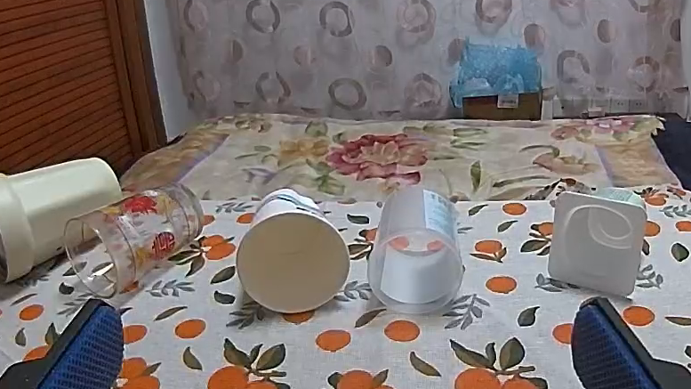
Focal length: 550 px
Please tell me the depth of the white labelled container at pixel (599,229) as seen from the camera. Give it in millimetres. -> about 320 mm
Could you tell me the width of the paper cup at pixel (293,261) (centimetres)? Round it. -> about 7 cm
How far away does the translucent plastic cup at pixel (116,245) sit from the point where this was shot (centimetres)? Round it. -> about 36 cm
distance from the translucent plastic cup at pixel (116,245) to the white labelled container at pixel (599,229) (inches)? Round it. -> about 13 in
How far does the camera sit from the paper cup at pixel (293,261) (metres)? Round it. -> about 0.34 m
